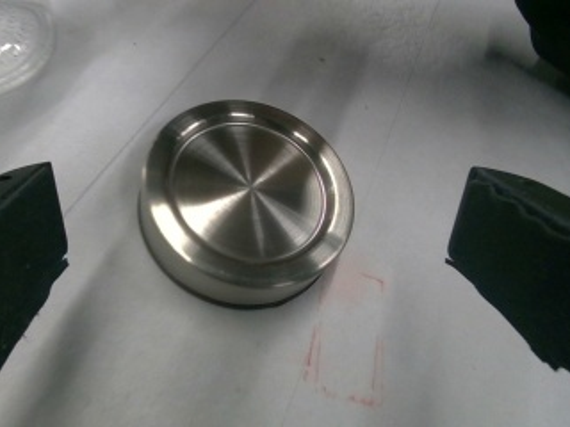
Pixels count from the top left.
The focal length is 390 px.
(1) Does the lid measure wider than 3 cm across?
[A] Yes
[B] No
Solution: [A] Yes
